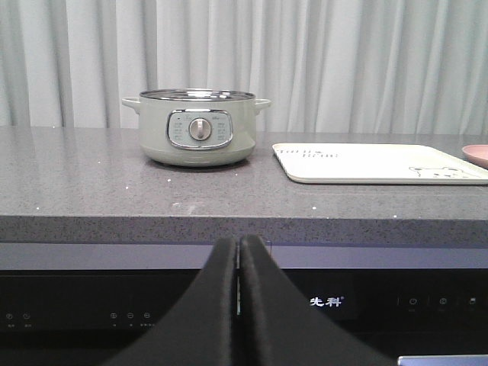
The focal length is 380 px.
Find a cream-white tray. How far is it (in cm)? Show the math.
Pixel: (309, 163)
Edges: (280, 162), (472, 164)
Span in the image = sqrt((472 - 280)**2 + (164 - 162)**2) = 192 px
Real span ~ 37.4 cm
Depth = focal length * real span / span in the image = 380 * 37.4 / 192 = 74.0 cm
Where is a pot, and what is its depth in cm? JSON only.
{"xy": [191, 127], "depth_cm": 67.2}
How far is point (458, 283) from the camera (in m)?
0.576
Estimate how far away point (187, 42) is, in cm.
108.1
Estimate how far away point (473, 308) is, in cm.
59.1
